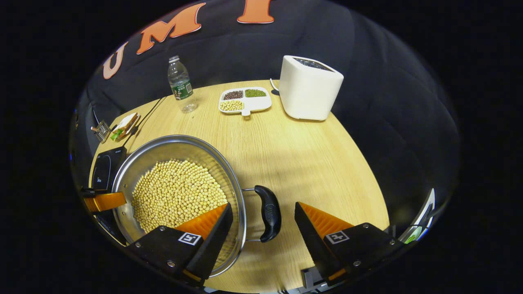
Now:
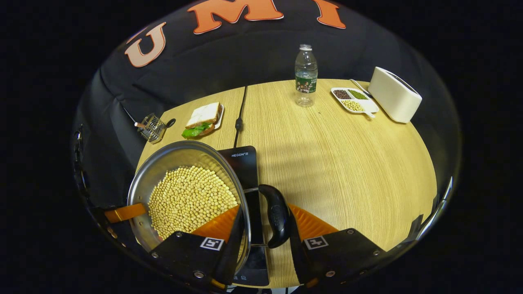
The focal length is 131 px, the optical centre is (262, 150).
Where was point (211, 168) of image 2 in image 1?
[204, 164]
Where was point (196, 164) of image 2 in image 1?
[189, 159]
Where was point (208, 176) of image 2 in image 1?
[199, 172]
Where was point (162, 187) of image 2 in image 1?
[150, 177]
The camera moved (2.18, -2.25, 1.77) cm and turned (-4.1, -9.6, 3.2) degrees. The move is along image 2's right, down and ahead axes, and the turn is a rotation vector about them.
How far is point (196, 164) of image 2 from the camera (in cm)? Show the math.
Same point in image 1: (189, 159)
Lens distortion: too large to triangulate
Depth by eye ≈ 21.3 cm
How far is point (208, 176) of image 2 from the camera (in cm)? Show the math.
Same point in image 1: (199, 172)
Lens distortion: too large to triangulate
Depth by eye ≈ 20.5 cm
